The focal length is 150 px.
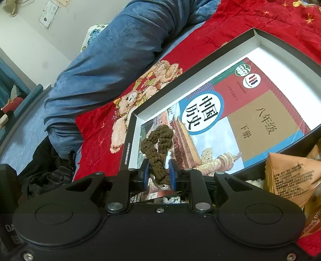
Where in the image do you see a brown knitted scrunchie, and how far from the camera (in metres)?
[158,147], 0.156 metres

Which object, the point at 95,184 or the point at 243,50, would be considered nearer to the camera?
the point at 95,184

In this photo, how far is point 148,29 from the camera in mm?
522

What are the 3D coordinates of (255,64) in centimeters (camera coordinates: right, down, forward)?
(15.0, -9.8, 18.7)

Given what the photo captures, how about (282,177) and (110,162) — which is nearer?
(282,177)

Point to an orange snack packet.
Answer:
[289, 176]

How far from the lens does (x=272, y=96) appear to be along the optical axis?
144 millimetres

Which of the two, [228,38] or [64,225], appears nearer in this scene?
[64,225]

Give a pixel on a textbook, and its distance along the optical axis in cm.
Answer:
(230, 124), 17.4 cm

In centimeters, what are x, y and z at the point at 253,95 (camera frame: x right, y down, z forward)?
(12.3, -4.1, 16.8)

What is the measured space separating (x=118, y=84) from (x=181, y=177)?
59.6 centimetres

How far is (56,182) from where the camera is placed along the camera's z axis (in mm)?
522

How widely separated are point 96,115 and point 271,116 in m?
0.623

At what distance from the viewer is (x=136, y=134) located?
0.313 meters

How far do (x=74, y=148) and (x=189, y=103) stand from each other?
2.159 ft

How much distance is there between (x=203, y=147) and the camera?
18.8cm

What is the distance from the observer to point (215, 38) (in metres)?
0.335

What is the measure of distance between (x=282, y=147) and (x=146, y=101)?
26.8cm

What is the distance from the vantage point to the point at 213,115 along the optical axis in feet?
0.667

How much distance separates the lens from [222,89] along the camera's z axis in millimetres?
216
